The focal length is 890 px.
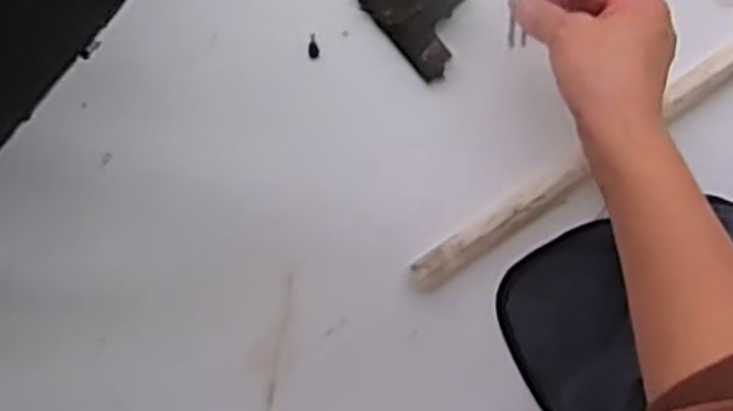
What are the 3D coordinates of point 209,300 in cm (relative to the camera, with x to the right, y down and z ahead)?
(-11.2, 6.8, 65.7)

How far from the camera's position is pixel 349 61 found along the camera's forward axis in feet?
2.027

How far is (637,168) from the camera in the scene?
429 mm

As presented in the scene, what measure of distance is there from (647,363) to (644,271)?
0.146ft

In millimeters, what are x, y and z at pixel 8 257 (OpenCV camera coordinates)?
(-250, 35, 654)

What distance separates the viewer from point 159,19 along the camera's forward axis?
624 mm

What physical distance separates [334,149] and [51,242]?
0.211m

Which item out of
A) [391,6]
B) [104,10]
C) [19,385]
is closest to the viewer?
[104,10]

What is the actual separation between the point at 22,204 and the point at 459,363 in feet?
1.070

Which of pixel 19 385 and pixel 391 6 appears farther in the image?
pixel 19 385

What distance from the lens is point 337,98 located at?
62.3cm

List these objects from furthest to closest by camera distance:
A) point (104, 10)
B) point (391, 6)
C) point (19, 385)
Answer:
point (19, 385)
point (391, 6)
point (104, 10)

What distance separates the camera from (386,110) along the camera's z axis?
61.6cm

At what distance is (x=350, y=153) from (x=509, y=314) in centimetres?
15.9

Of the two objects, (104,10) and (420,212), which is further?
(420,212)

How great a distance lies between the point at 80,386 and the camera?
0.666 meters

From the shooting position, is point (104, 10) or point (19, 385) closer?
point (104, 10)

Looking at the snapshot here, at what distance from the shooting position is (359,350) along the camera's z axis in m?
0.637

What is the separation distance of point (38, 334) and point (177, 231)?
12.1 centimetres

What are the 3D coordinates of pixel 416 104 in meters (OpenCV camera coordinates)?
(0.035, -0.070, 0.613)

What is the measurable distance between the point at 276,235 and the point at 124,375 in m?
0.150

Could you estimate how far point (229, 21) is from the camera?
625mm

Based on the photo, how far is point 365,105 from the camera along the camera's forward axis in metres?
0.620
